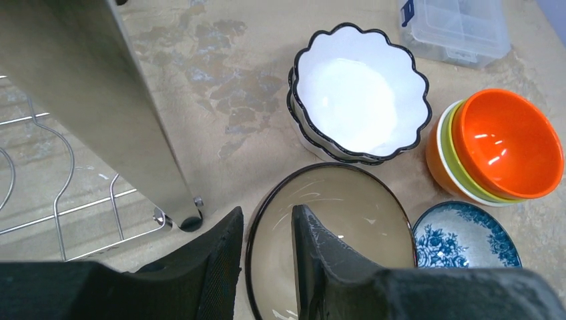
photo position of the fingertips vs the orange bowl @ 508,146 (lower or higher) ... lower
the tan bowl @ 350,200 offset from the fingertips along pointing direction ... 1.7 in
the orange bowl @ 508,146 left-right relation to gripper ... right
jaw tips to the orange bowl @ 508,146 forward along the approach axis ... 5.4 in
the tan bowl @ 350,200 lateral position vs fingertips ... 2.2 in to the right
